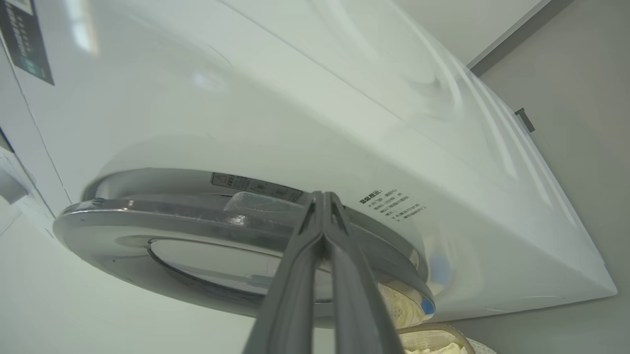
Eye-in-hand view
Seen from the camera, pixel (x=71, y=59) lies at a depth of 0.13 m.
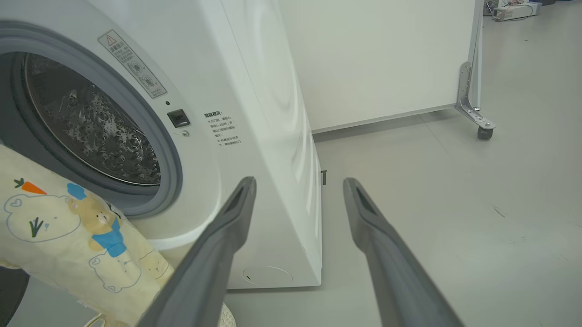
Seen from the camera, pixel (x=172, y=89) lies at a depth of 0.25 m.
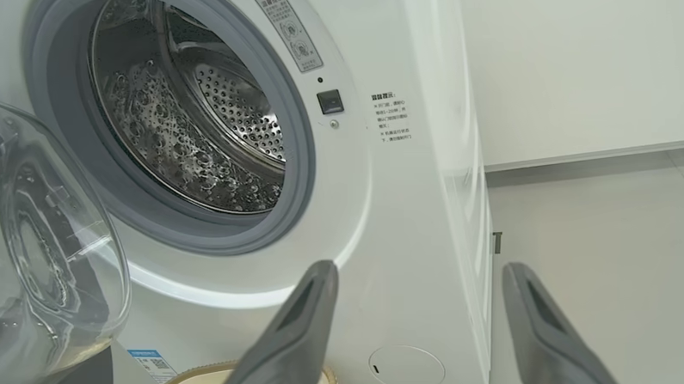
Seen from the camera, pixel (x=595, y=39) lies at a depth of 0.80 m.
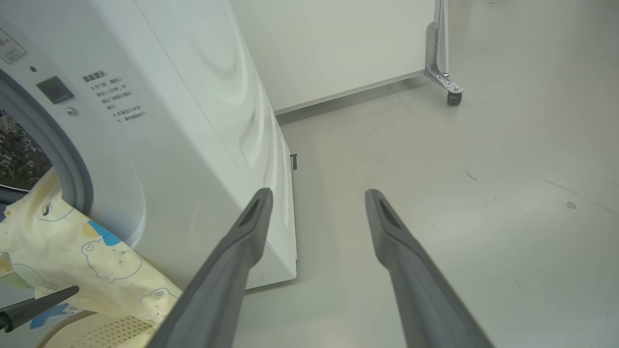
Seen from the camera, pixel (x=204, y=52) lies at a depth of 0.30 m.
